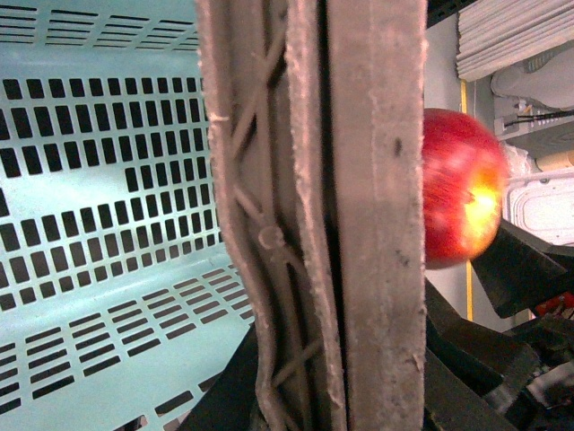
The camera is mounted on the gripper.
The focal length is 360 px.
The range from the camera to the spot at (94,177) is 28 centimetres.
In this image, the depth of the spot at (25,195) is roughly 26 centimetres.
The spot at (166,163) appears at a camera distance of 32 centimetres.
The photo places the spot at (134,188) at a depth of 30 centimetres.
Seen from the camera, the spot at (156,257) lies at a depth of 33 centimetres.
